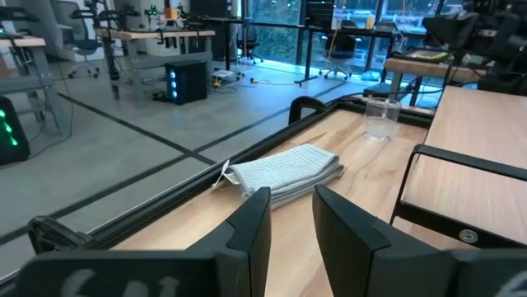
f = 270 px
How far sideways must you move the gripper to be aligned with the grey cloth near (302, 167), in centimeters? Approximately 4.8 cm right.
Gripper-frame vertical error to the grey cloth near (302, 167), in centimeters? Move the gripper 12.0 cm down.
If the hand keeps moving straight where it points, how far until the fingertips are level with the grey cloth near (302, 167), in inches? 12.1 in more.
